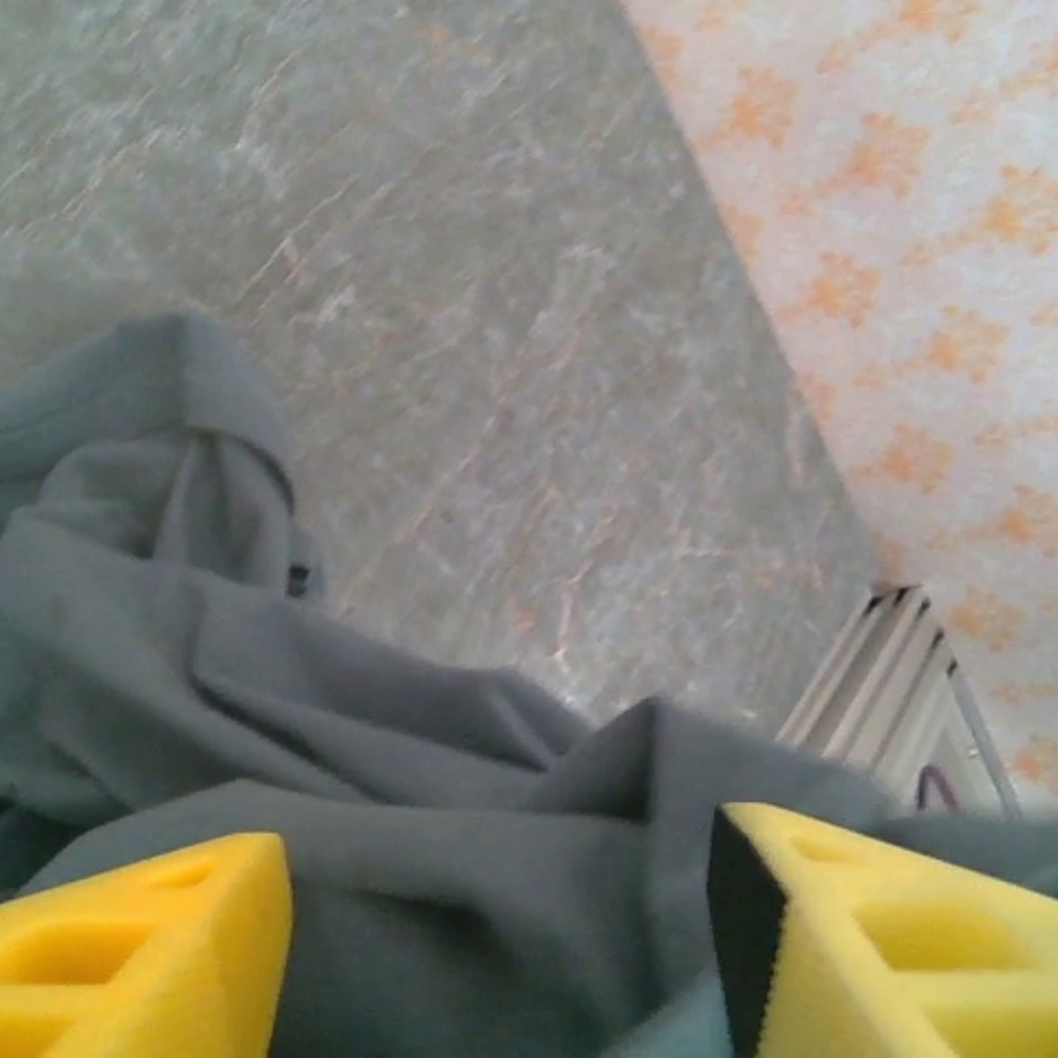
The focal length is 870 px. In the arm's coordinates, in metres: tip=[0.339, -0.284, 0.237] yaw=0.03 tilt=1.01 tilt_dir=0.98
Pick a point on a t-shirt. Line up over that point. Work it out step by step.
T-shirt: at (232, 708)
Spot straight below the gripper: (5, 824)
Gap right in the image ≈ 0.042 m
Gap up in the image ≈ 0.031 m
Image right, in the arm's axes = (cos(yaw), sin(yaw)) = (cos(0.03), sin(0.03)) = (1.000, 0.030)
Image up, in the arm's axes = (-sin(yaw), cos(yaw)) = (-0.030, 1.000)
Move = gap right × image right + gap up × image up = 0.042 × (1.000, 0.030) + 0.031 × (-0.030, 1.000) = (0.041, 0.032) m
New position = tip + move = (0.339, -0.284) + (0.041, 0.032) = (0.380, -0.252) m
Length of the move = √(0.041² + 0.032²) = 0.052 m
Lined up before moving (within 0.02 m)? 0.052 ≥ 0.02, so no
